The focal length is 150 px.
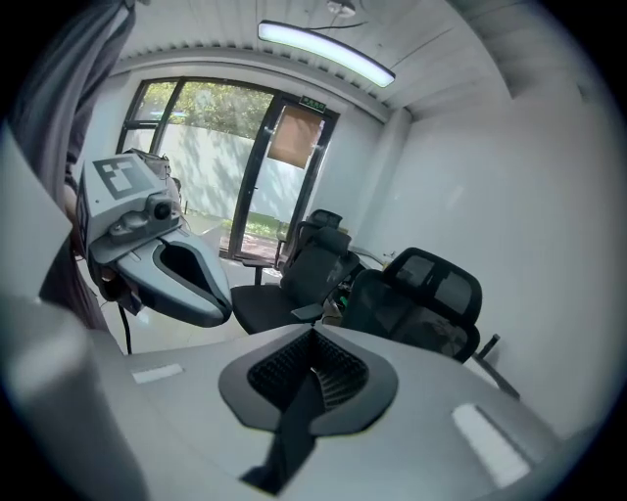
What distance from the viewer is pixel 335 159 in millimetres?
1888

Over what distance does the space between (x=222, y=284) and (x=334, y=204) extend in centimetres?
209.0

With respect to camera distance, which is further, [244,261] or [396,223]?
[396,223]

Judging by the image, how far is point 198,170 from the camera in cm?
168.4

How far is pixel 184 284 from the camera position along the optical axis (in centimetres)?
10.4

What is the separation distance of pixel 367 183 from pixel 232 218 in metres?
2.09

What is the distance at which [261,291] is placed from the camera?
1.06 metres

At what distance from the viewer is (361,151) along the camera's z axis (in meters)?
1.91

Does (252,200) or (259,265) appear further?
(252,200)

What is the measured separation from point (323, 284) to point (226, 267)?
1.65m

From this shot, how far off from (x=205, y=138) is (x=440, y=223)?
10.097ft

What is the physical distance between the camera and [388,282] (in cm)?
51.3

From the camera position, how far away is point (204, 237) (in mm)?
1413

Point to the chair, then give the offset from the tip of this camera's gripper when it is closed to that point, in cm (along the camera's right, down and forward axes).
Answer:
(422, 299), offset (39.9, 12.8, 34.4)

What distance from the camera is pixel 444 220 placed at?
1.05 m

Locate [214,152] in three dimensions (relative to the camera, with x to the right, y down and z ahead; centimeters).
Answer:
(-144.2, -141.4, 166.6)

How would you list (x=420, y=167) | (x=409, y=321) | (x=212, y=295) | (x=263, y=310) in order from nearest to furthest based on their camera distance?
(x=212, y=295)
(x=409, y=321)
(x=263, y=310)
(x=420, y=167)

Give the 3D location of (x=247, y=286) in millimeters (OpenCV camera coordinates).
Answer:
(-499, 272, 1037)
